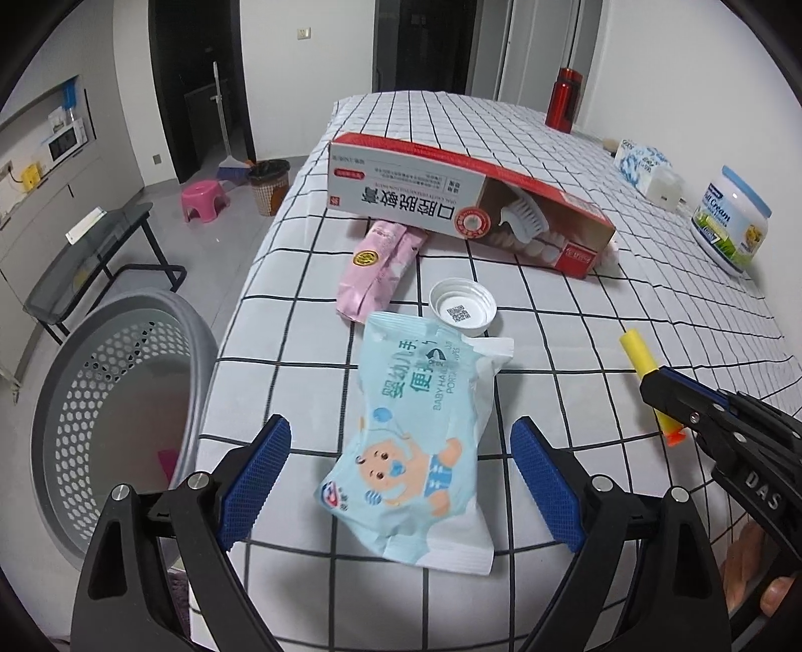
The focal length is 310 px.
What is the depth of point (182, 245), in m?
1.400
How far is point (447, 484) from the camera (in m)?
0.093
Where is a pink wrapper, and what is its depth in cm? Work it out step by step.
Pixel: (382, 257)
Endpoints: (353, 256), (398, 281)
Apparent size = √((398 − 353)² + (281 − 256)²) = 51 px
Physical size ≈ 3.1 cm
Depth = focal length × physical size / apparent size = 310 × 3.1 / 51 = 18.8 cm
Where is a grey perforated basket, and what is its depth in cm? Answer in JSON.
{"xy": [151, 360], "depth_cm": 26.8}
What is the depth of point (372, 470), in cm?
9.7
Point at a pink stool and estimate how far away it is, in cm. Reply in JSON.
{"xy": [204, 197], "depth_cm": 142.0}
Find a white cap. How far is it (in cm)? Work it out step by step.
Pixel: (463, 304)
Endpoints: (431, 288), (492, 319)
Apparent size = √((492 − 431)² + (319 − 288)²) = 68 px
Physical size ≈ 4.1 cm
Depth = focal length × physical size / apparent size = 310 × 4.1 / 68 = 18.7 cm
